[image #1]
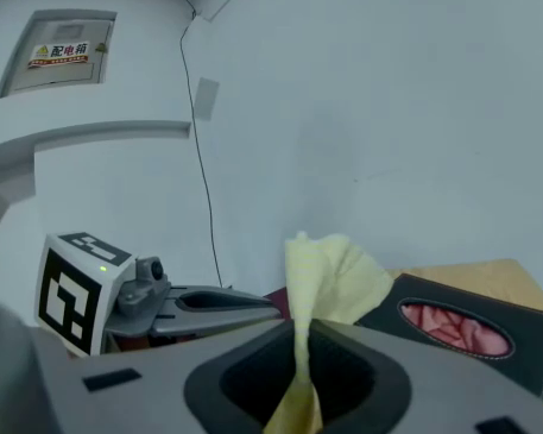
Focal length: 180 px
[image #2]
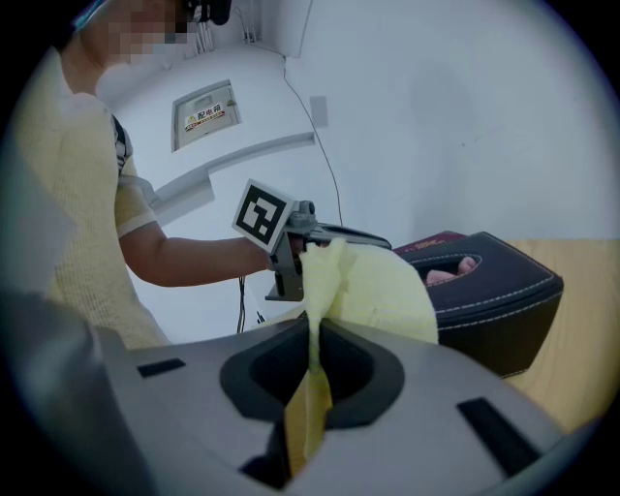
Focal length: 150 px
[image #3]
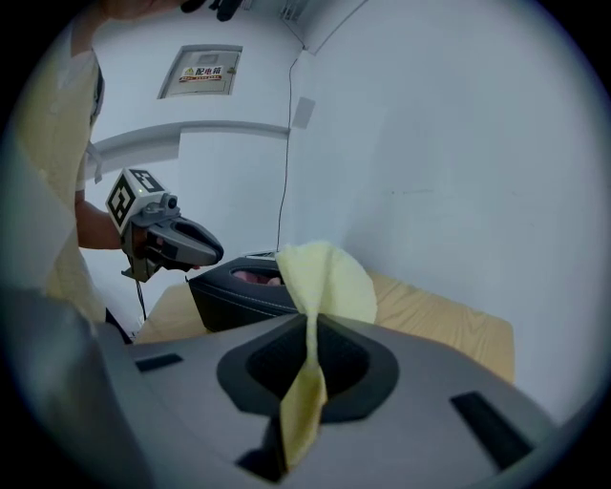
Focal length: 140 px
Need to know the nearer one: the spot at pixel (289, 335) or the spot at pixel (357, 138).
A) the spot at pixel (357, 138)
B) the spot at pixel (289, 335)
B
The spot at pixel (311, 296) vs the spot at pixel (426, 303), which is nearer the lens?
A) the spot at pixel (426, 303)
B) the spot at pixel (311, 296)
B
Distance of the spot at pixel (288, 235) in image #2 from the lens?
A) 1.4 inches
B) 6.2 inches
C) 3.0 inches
B
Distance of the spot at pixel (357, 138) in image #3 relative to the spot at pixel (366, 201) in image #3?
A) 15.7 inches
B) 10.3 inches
B
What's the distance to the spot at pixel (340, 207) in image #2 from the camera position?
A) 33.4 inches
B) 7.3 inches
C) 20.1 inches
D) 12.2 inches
A
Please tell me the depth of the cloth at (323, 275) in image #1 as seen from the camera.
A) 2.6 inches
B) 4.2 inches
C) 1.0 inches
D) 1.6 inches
B
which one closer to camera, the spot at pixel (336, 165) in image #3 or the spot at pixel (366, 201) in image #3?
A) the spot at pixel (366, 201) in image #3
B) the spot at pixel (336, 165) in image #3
A
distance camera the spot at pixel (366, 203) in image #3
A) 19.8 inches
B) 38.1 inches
A
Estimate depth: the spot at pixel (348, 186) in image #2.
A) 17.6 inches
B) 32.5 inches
B
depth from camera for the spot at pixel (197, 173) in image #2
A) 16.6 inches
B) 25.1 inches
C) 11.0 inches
B
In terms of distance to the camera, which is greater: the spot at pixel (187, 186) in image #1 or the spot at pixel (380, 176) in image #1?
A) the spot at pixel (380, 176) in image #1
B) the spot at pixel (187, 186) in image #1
B
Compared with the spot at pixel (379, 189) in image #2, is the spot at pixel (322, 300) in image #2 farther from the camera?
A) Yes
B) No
B
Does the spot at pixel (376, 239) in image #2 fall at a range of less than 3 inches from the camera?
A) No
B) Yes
A
